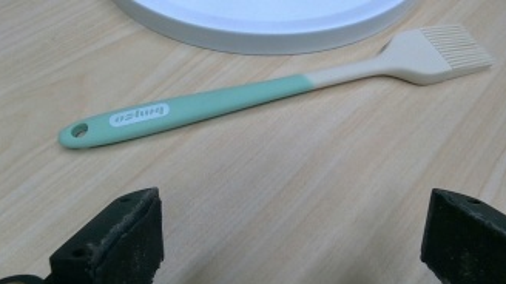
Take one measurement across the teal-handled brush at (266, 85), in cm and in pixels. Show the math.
Actual size ≈ 19.2 cm
Opposite edges: (80, 120), (478, 46)
Size in pixels = √((478 − 80)² + (120 − 46)²) = 405 px
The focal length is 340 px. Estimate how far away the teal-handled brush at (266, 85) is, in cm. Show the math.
Depth = focal length × actual size ÷ size in pixels = 340 × 19.2 ÷ 405 = 16.1 cm
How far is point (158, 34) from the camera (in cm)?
17.1
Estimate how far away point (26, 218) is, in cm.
12.3
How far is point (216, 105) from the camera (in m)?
0.14
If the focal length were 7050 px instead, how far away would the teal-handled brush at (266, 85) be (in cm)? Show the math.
Depth = focal length × actual size ÷ size in pixels = 7050 × 19.2 ÷ 405 = 334.2 cm
